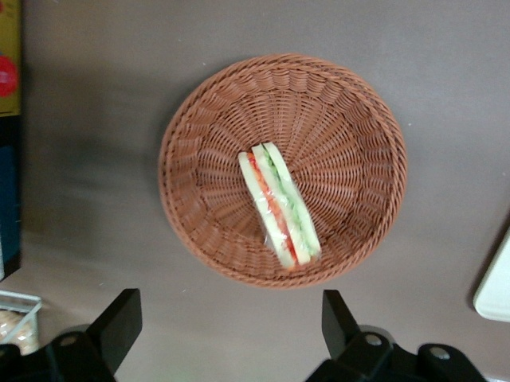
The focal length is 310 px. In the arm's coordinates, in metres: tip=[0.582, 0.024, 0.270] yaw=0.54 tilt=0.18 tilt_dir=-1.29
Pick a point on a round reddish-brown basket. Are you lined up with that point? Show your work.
Round reddish-brown basket: at (335, 133)
Where the gripper would land: (253, 179)
Offset right in the picture: about 0.101 m
Offset up in the picture: about 0.046 m
Picture right, in the arm's axes = (cos(yaw), sin(yaw)) = (cos(0.54), sin(0.54)) = (0.858, 0.514)
Picture up, in the arm's axes = (-sin(yaw), cos(yaw)) = (-0.514, 0.858)
Move = offset right * picture right + offset up * picture up = 0.101 * (0.858, 0.514) + 0.046 * (-0.514, 0.858) = (0.063, 0.091) m
Goal = tip + move = (0.582, 0.024) + (0.063, 0.091) = (0.645, 0.115) m
Distance to move = sqrt(0.063^2 + 0.091^2) = 0.111 m
Lined up (within 0.02 m)? 0.111 >= 0.02, so no
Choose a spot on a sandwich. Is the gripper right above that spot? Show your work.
Sandwich: at (285, 216)
Where the gripper would land: (253, 179)
Offset right in the picture: about 0.036 m
Offset up in the picture: about -0.033 m
Picture right, in the arm's axes = (cos(yaw), sin(yaw)) = (cos(0.54), sin(0.54)) = (0.858, 0.514)
Picture up, in the arm's axes = (-sin(yaw), cos(yaw)) = (-0.514, 0.858)
Move = offset right * picture right + offset up * picture up = 0.036 * (0.858, 0.514) + (-0.033) * (-0.514, 0.858) = (0.048, -0.010) m
Goal = tip + move = (0.582, 0.024) + (0.048, -0.010) = (0.630, 0.014) m
Distance to move = sqrt(0.048^2 + (-0.010)^2) = 0.049 m
Lined up (within 0.02 m)? 0.049 >= 0.02, so no
